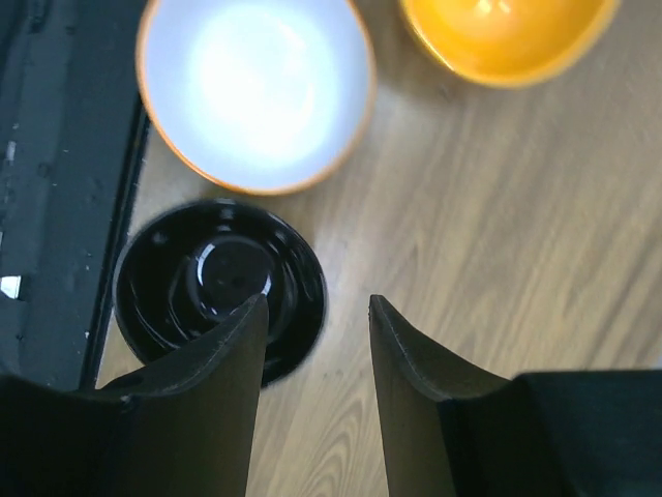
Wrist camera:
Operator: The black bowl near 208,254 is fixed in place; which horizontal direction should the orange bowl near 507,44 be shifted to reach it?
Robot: left
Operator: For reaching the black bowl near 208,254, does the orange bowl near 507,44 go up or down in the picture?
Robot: down
